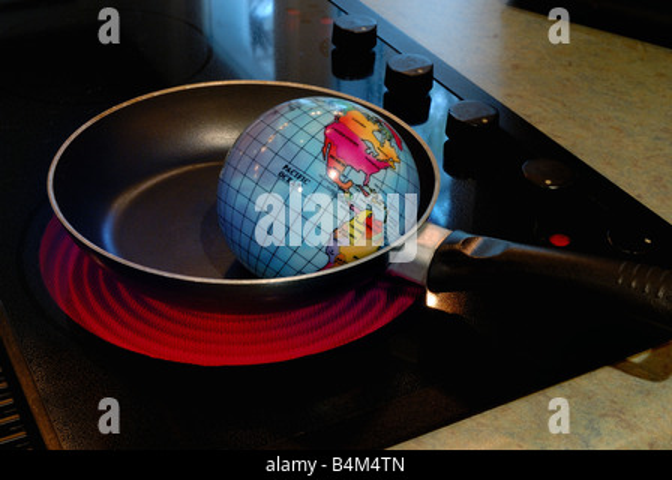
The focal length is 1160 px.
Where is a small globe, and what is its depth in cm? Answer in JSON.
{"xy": [315, 188], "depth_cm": 59.6}
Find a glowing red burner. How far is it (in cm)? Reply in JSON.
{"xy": [206, 327], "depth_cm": 62.6}
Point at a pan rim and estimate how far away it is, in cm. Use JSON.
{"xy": [236, 281], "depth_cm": 56.6}
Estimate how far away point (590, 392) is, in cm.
60.0
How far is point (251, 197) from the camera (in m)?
0.60
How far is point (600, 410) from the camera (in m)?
0.59
